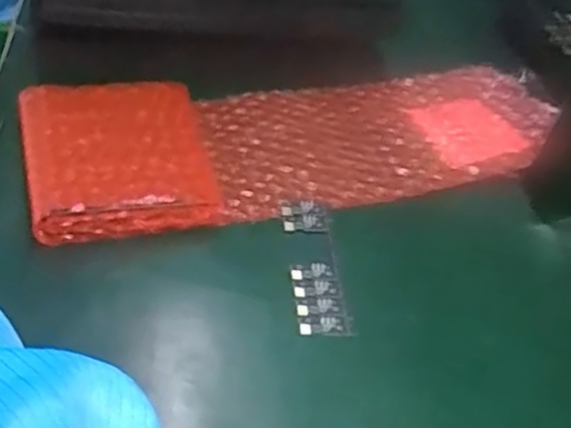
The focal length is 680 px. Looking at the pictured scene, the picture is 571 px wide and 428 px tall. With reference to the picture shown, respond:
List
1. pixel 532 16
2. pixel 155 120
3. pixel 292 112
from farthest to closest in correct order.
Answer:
pixel 532 16, pixel 292 112, pixel 155 120

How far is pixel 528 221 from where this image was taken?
44.0cm

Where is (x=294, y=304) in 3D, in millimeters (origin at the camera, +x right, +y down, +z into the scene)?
(3, 49, 371)

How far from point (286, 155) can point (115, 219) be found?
0.419ft

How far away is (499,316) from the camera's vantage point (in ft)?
1.254

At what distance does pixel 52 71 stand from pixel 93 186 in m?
0.140

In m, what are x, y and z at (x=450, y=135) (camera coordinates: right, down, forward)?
(0.105, -0.051, 0.492)

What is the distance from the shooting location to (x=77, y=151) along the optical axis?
0.397 meters

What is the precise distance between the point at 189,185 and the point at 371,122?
157 mm

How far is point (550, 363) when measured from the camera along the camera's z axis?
37.2 centimetres

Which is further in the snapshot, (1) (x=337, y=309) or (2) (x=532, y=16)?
(2) (x=532, y=16)

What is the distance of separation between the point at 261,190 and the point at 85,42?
16.8cm

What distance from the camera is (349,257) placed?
400 mm

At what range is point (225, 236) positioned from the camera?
40.1 cm

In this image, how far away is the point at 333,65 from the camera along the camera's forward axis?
19.88 inches

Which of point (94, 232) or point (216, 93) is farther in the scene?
point (216, 93)

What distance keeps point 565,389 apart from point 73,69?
0.359 meters

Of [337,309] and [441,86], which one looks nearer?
[337,309]

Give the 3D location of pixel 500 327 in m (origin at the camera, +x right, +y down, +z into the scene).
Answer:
(0.107, 0.060, 0.379)

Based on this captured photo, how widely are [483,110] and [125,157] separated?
256 millimetres

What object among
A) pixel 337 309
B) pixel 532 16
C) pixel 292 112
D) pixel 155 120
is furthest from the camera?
pixel 532 16

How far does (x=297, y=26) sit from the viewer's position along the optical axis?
1.595 ft

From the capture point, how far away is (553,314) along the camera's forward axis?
38.6cm
